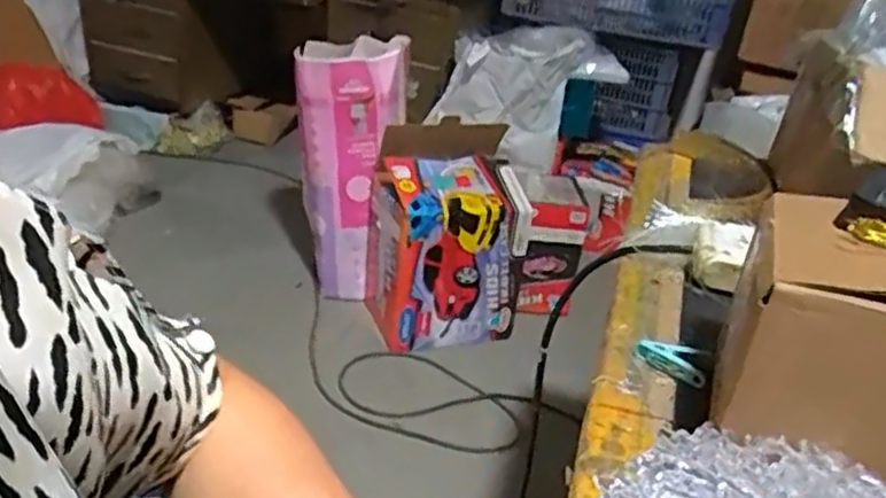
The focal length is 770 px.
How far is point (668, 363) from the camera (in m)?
0.54
